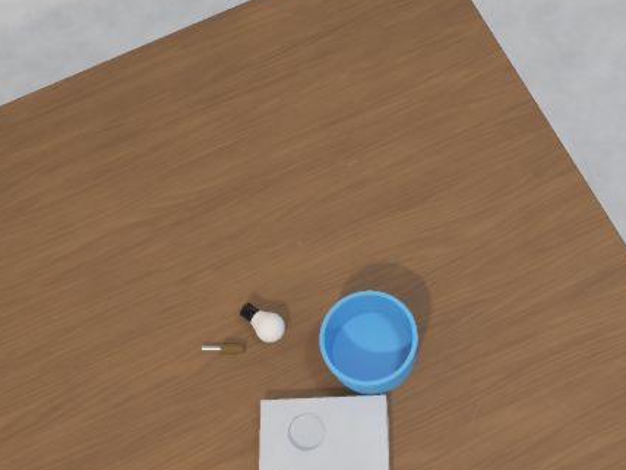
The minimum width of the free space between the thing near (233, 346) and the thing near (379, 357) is 7.5 centimeters.
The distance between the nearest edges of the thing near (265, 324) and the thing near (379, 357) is 4.0 centimeters.
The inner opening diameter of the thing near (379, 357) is 7.5 centimeters.
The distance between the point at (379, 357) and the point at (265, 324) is 10.3 centimeters.
